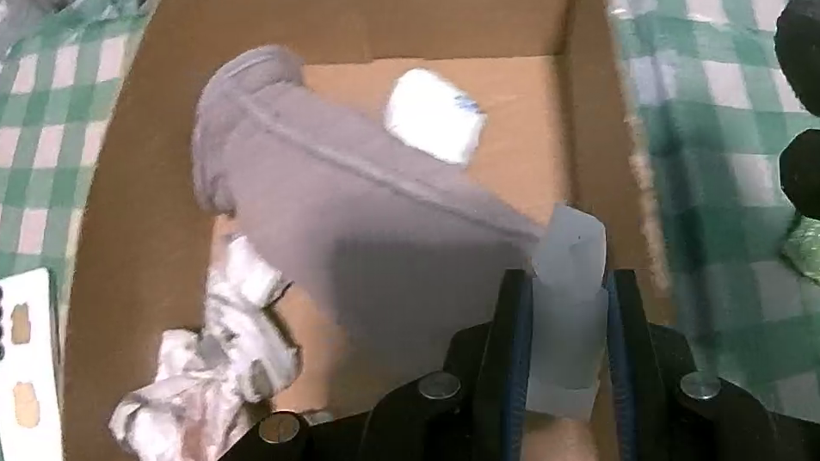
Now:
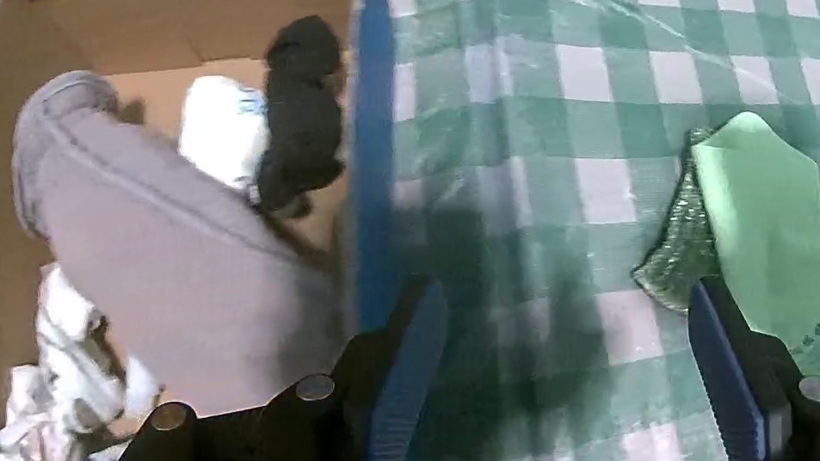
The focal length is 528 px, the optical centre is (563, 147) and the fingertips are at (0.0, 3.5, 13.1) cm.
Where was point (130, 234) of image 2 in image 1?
[343, 205]
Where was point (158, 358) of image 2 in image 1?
[369, 324]
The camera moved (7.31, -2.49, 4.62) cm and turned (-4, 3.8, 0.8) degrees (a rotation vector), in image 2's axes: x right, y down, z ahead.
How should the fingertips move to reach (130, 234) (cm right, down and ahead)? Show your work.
Match in image 1: (343, 205)
Lens distortion: too large to triangulate
Depth by eye: about 16.1 cm
Right of the camera: about -17.9 cm
Down from the camera: about 3.6 cm
From the fingertips = (right, down, depth) - fingertips = (-17.9, 3.6, 16.1) - (0.0, 3.5, 13.1) = (-17.9, 0.1, 3.0) cm
Would the fingertips close on that exact spot? no
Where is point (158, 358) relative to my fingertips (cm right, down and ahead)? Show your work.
Match in image 1: (369, 324)
Lens distortion: too large to triangulate
Depth by eye: about 16.1 cm
Right of the camera: about -17.2 cm
Down from the camera: about 8.9 cm
From the fingertips = (right, down, depth) - fingertips = (-17.2, 8.9, 16.1) - (0.0, 3.5, 13.1) = (-17.2, 5.4, 3.0) cm
Would the fingertips close on that exact spot? no
